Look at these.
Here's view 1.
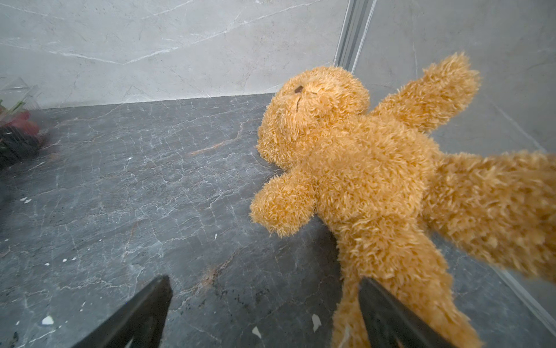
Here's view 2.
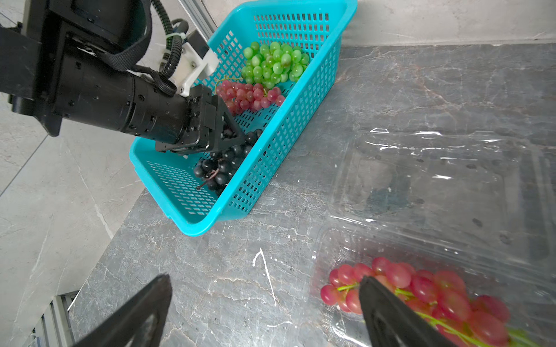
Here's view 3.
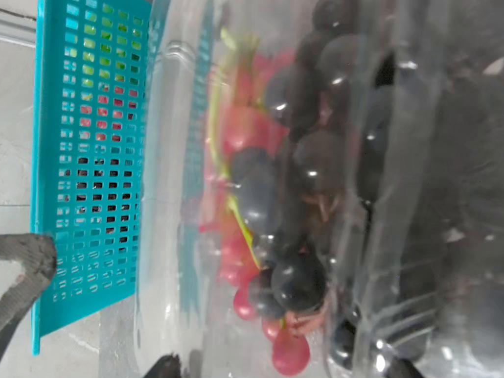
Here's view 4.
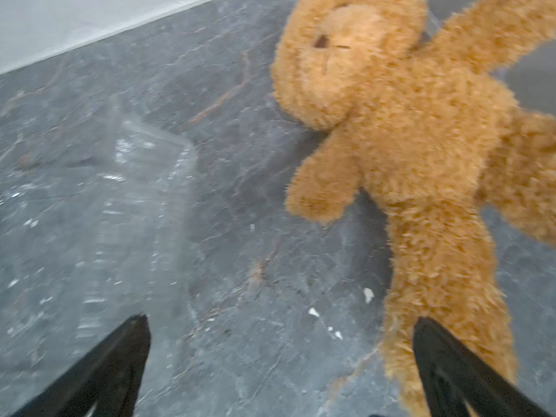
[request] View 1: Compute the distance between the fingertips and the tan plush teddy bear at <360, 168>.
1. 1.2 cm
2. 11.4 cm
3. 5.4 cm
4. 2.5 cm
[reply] 2
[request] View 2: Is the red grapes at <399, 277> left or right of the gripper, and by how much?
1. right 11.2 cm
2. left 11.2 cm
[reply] 1
